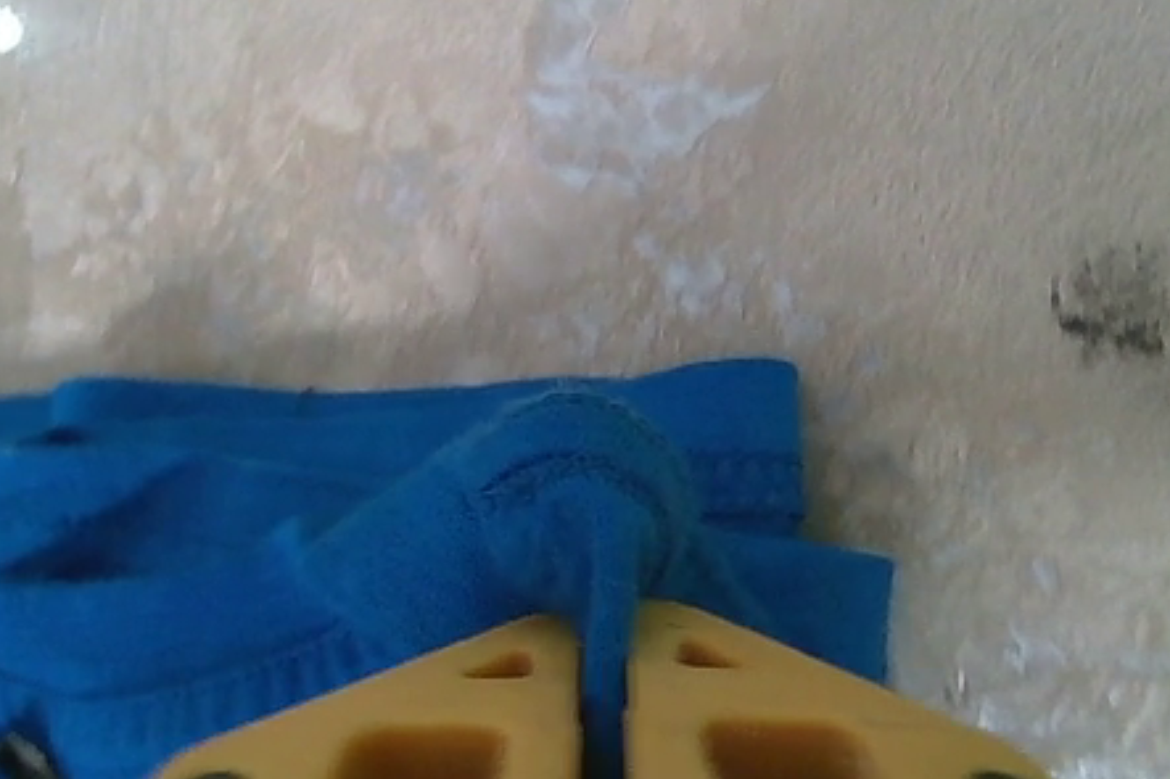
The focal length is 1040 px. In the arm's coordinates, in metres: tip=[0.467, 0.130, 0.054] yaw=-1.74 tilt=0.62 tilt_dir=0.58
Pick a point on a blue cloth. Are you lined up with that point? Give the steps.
Blue cloth: pixel (112, 571)
Going straight down, the gripper lands at: (752, 543)
Error right in the picture: about -0.086 m
Error up in the picture: about -0.009 m
Picture right, in the arm's axes = (cos(yaw), sin(yaw)) = (cos(-1.74), sin(-1.74)) = (-0.168, -0.986)
Picture up, in the arm's axes = (-sin(yaw), cos(yaw)) = (0.986, -0.168)
Move = error right * picture right + error up * picture up = -0.086 * (-0.168, -0.986) + (-0.009) * (0.986, -0.168) = (0.006, 0.086) m
Target = tip + move = (0.467, 0.130) + (0.006, 0.086) = (0.473, 0.216) m
Length of the move = sqrt(0.006^2 + 0.086^2) = 0.086 m
Lined up (within 0.02 m)? 0.086 >= 0.02, so no
